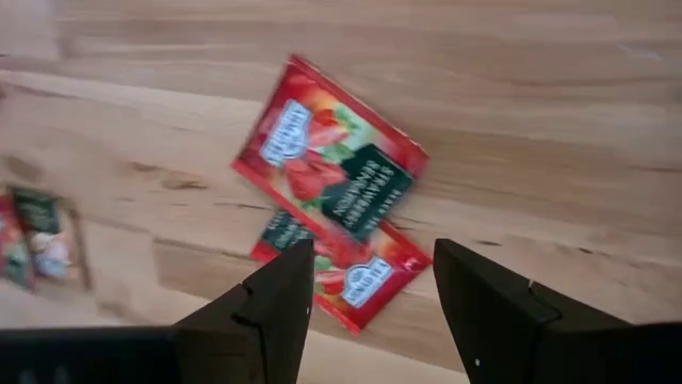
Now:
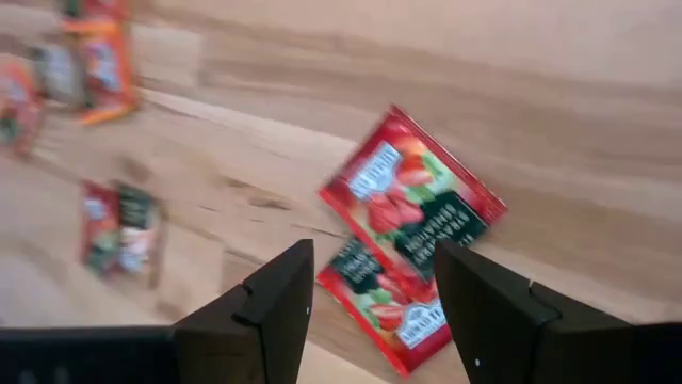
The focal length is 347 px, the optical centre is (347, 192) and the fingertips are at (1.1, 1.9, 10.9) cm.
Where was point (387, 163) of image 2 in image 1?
[297, 123]
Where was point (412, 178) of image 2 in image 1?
[327, 136]
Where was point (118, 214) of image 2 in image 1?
[20, 221]
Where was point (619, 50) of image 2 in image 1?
out of view
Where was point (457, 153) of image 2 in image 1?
[370, 100]
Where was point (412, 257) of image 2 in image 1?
[343, 221]
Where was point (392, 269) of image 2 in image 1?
[325, 235]
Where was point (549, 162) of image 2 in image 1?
[468, 98]
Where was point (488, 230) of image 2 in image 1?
[414, 182]
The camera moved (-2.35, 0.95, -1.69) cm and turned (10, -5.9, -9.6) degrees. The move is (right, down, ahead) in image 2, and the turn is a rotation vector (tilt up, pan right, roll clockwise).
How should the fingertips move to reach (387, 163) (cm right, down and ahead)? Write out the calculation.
Same point in image 1: (297, 123)
Lens distortion: small
Without the rotation = (297, 123) rotated by (-10, 5.9, 9.6) degrees = (340, 180)
Disparity in x = 340 − 387 = -47 px
Pixels from centre = 340 − 347 = -7 px
Depth = (focal length × move right − pixels from centre × move ahead) ÷ disparity = (347 × (-2.35) − (-7) × (-1.69)) ÷ (-47) = (-815.45 − 11.83) ÷ (-47) = -827.28 ÷ (-47) = 17.6 cm
Right of the camera = (x − centre x) × depth ÷ focal length = (387 − 347) × 17.6 ÷ 347 = 2.0 cm
Down from the camera = (y − centre y) × depth ÷ focal length = (163 − 192) × 17.6 ÷ 347 = -1.5 cm
Offset = (right, down, depth) − fingertips = (2.0, -1.5, 17.6) − (1.1, 1.9, 10.9) = (0.9, -3.4, 6.7) cm
Between the fingers? no
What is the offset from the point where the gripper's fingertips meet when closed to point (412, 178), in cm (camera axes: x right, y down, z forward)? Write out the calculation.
Same point in image 1: (327, 136)
Lens distortion: small
Without the rotation = (327, 136) rotated by (-10, 5.9, 9.6) degrees = (367, 197)
Disparity in x = 367 − 412 = -45 px
Pixels from centre = 367 − 347 = 20 px
Depth = (focal length × move right − pixels from centre × move ahead) ÷ disparity = (347 × (-2.35) − 20 × (-1.69)) ÷ (-45) = (-815.45 − (-33.8)) ÷ (-45) = -781.65 ÷ (-45) = 17.4 cm
Right of the camera = (x − centre x) × depth ÷ focal length = (412 − 347) × 17.4 ÷ 347 = 3.3 cm
Down from the camera = (y − centre y) × depth ÷ focal length = (178 − 192) × 17.4 ÷ 347 = -0.7 cm
Offset = (right, down, depth) − fingertips = (3.3, -0.7, 17.4) − (1.1, 1.9, 10.9) = (2.2, -2.6, 6.5) cm
Between the fingers? no
